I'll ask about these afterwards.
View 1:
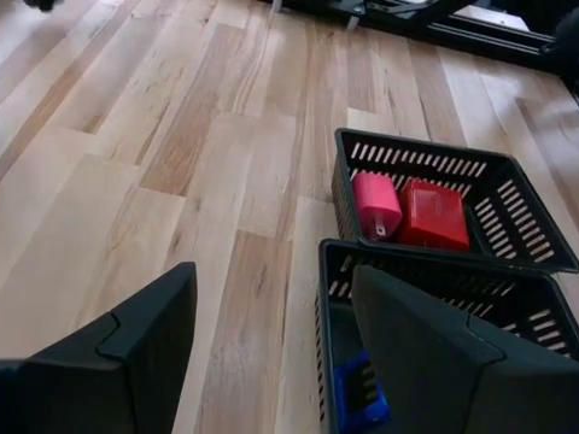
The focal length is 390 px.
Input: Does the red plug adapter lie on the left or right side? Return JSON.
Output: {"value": "right"}
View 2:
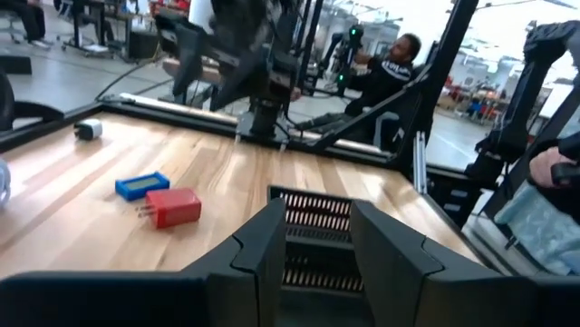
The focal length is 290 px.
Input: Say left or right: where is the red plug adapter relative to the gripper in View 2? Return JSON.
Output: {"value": "left"}
